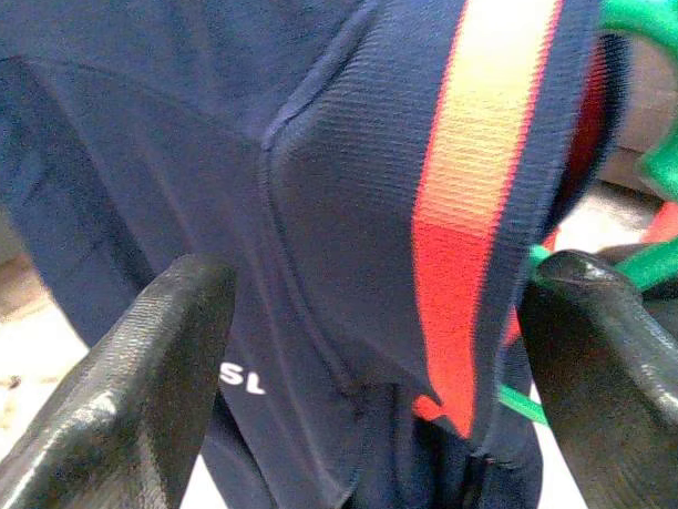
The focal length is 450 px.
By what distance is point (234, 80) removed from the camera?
10.2 centimetres

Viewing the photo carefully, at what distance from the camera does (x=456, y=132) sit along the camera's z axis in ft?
0.236

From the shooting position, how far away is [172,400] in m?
0.066

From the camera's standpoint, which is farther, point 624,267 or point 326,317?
point 326,317

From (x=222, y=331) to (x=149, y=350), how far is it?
2.7 centimetres

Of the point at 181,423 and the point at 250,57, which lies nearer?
the point at 181,423

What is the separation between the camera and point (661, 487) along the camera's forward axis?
0.058m

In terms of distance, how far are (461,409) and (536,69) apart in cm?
7.6

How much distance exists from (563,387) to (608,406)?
0.042 feet

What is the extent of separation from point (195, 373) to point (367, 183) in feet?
0.147

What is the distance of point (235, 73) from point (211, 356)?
62 mm

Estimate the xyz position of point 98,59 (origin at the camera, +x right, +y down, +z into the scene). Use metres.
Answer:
(-0.071, -0.058, 0.132)

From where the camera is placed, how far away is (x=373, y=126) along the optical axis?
0.079 m

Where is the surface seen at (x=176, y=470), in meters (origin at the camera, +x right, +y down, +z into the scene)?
(-0.025, 0.033, 0.070)

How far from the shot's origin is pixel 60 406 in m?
0.056

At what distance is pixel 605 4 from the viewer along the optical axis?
6.5 cm

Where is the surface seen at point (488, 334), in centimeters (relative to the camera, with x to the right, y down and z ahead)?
(2.9, 1.5, 8.7)

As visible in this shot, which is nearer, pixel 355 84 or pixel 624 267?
pixel 355 84

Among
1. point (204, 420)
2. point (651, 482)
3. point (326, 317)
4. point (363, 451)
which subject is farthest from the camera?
point (363, 451)

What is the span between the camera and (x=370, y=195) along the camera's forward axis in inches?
3.31

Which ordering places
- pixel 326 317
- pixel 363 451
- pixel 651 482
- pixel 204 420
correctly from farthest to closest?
pixel 363 451 > pixel 326 317 > pixel 204 420 > pixel 651 482

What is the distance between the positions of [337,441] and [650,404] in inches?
5.44

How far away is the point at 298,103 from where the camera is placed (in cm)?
8.9
